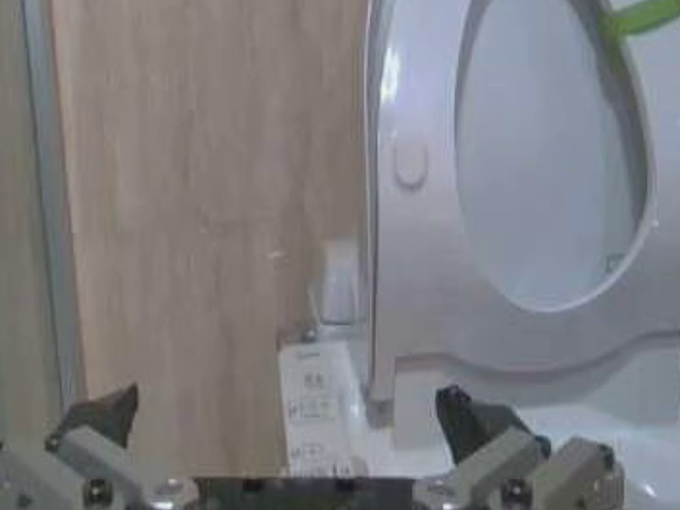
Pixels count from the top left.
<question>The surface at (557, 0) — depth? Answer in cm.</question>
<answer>71.8 centimeters.</answer>
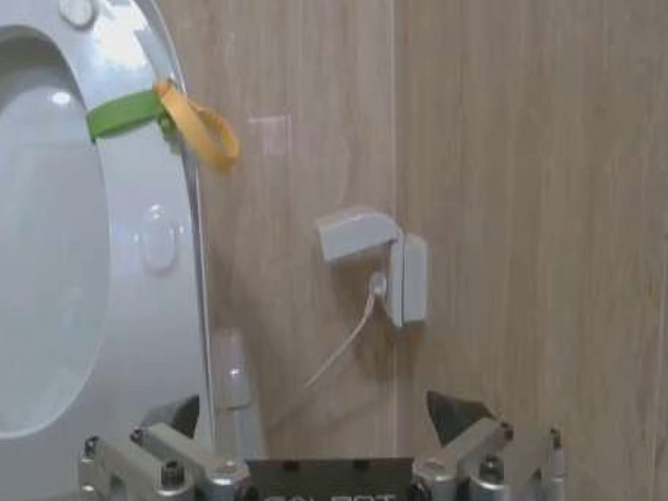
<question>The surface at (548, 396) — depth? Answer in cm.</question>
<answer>44.3 centimeters.</answer>
